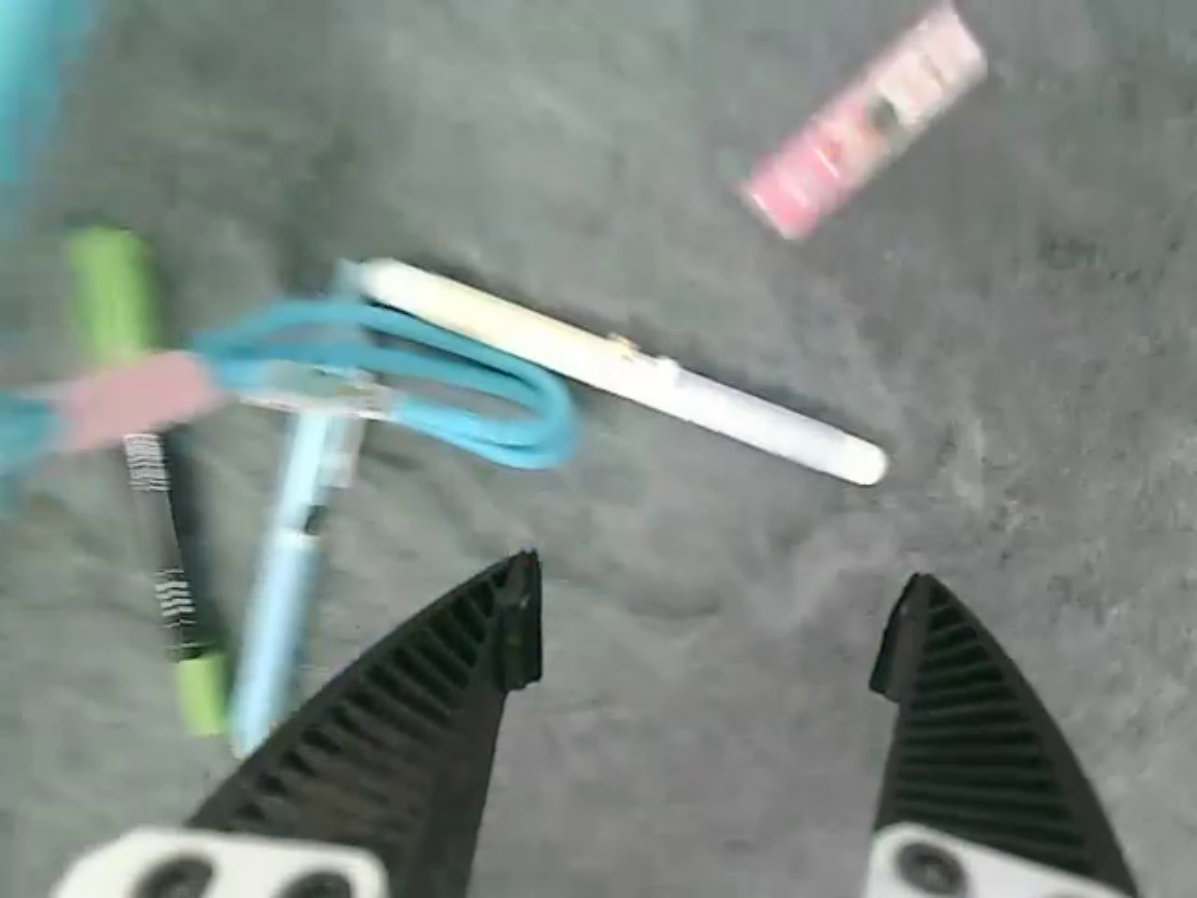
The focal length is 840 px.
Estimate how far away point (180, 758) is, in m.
0.25
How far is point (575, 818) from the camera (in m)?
0.26
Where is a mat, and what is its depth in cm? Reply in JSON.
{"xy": [1048, 337], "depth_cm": 22.6}
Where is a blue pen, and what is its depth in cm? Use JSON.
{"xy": [283, 564], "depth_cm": 23.1}
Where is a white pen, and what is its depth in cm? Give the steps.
Position in the image: (618, 367)
Opposite edges: (343, 263), (888, 467)
Span in the image = sqrt((888 - 343)^2 + (467 - 263)^2) = 582 px
Physical span: about 15.4 cm
Distance = focal length * physical span / span in the image = 840 * 15.4 / 582 = 22.2 cm
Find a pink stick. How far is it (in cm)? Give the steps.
Position in the image: (865, 116)
Opposite edges: (838, 91), (897, 156)
Span in the image = sqrt((897 - 838)^2 + (156 - 91)^2) = 88 px
Physical span: about 2.2 cm
Distance = focal length * physical span / span in the image = 840 * 2.2 / 88 = 21.0 cm
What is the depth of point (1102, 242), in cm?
22.1
